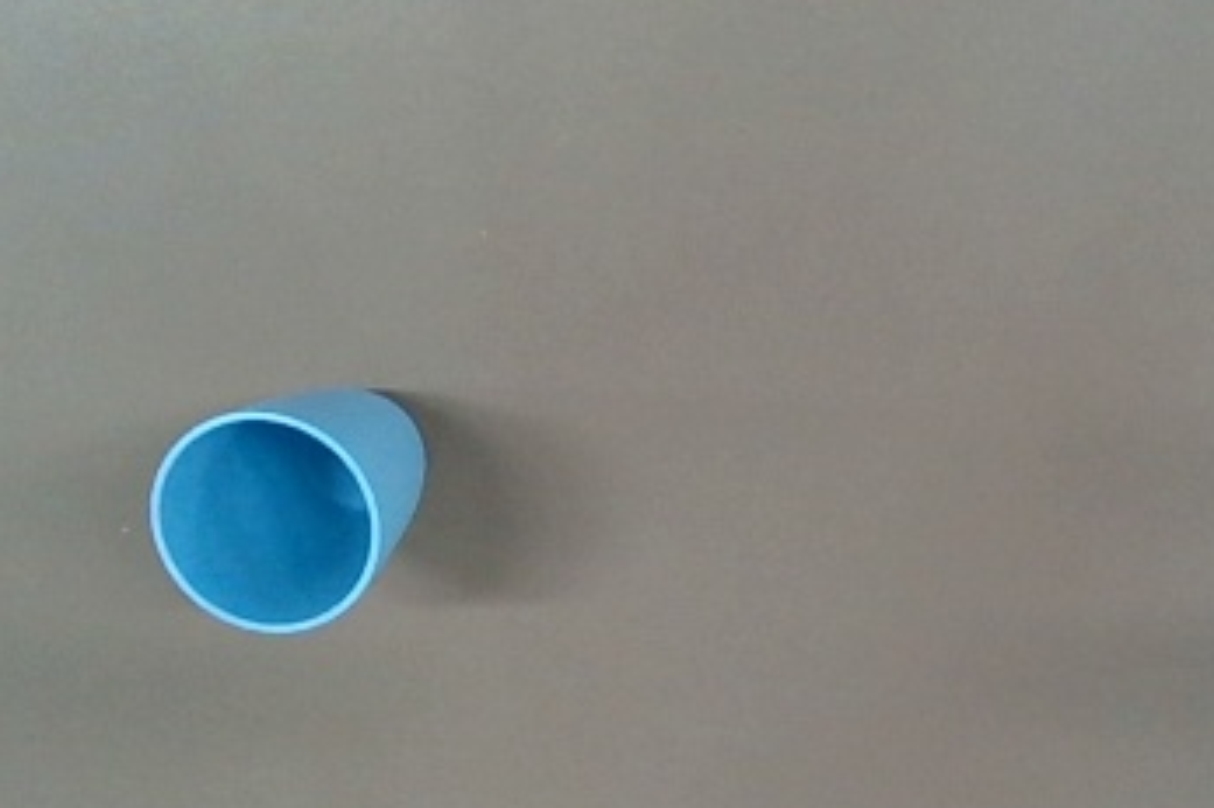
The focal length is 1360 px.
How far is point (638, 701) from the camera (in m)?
0.589
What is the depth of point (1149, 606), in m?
0.573
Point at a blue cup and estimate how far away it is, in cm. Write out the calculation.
Pixel: (285, 494)
Edges: (288, 397), (288, 631)
Apparent size = 631 − 397 = 234 px
True size ≈ 8.3 cm
Distance from the camera = focal length × true size / apparent size = 1360 × 8.3 / 234 = 48.2 cm
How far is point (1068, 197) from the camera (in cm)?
52.7
